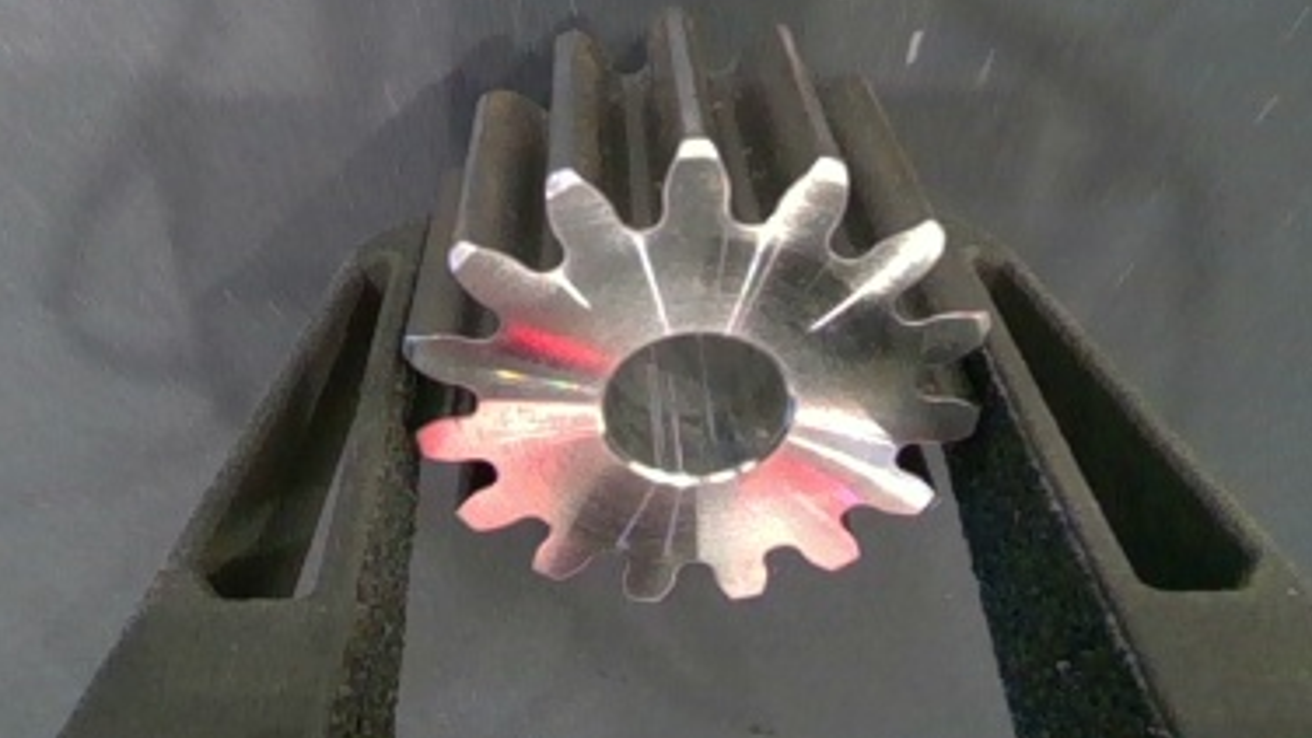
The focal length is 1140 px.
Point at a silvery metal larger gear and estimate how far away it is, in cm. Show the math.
Position in the image: (694, 375)
Opposite edges: (487, 103), (853, 562)
Apparent span = sqrt((853 - 487)^2 + (562 - 103)^2) = 587 px
Actual span: about 5.6 cm
Depth = focal length * actual span / apparent span = 1140 * 5.6 / 587 = 10.9 cm
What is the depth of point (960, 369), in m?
0.099
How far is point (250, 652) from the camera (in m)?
0.071
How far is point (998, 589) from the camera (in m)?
0.093
